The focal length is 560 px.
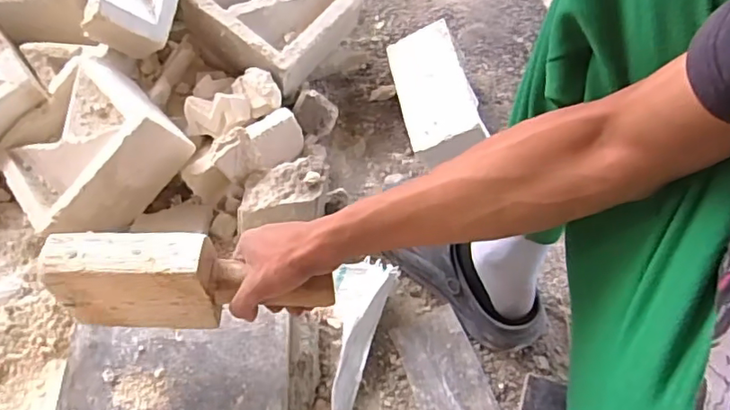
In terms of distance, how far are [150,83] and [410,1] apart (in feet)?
1.585

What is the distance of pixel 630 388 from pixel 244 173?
0.527 m

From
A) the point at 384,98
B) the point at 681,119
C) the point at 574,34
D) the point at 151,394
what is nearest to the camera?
the point at 681,119

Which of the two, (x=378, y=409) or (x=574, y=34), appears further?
(x=378, y=409)

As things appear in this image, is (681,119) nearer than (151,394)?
Yes

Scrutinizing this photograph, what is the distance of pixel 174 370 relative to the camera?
1.980 feet

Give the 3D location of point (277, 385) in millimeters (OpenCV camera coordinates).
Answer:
(-93, 191, 592)

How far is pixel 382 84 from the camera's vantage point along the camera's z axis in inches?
36.67

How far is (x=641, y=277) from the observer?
1.302ft

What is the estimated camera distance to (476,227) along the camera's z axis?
440mm

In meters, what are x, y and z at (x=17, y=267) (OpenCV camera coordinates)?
(-0.443, 0.080, 0.710)

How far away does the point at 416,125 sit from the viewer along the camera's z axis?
79.0 centimetres

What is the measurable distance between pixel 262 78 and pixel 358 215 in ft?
1.358

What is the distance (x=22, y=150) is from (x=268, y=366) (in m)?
0.460

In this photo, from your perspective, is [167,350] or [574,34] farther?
[167,350]

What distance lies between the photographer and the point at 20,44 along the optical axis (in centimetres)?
85.5

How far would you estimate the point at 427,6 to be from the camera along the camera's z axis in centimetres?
101.1

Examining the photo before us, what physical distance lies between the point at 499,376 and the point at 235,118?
0.487 m

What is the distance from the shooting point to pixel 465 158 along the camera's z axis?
17.05 inches

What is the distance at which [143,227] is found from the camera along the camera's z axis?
74.1 centimetres

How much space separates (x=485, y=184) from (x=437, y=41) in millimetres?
462

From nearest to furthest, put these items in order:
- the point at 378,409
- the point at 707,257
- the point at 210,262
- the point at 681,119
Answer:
1. the point at 681,119
2. the point at 707,257
3. the point at 210,262
4. the point at 378,409

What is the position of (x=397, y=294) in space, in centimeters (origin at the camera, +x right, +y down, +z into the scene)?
(4.4, 11.9, 74.3)
